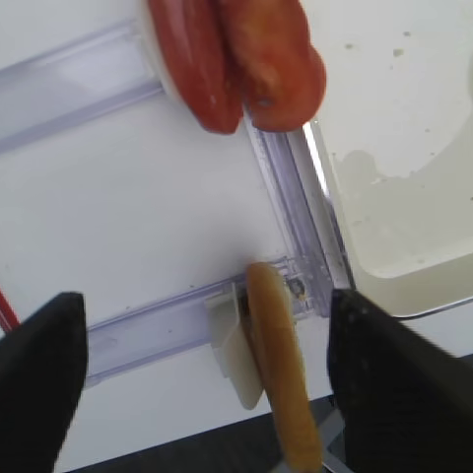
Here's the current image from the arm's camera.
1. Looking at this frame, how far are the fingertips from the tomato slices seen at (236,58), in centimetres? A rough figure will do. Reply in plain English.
The straight-line distance between the gripper tips and the tomato slices seen at (236,58) is 11 cm.
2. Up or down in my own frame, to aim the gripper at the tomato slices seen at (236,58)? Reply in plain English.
In the gripper frame, the vertical direction toward the tomato slices seen at (236,58) is up.
